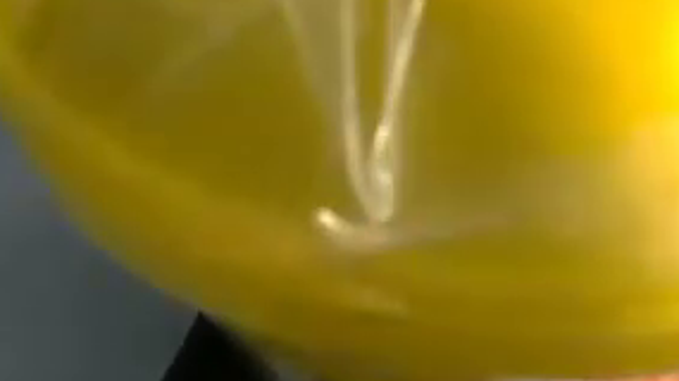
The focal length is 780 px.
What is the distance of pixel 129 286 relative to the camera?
0.894 ft

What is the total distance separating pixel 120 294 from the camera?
0.891 ft

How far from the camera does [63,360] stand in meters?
0.264

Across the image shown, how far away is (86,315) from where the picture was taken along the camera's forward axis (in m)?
0.269
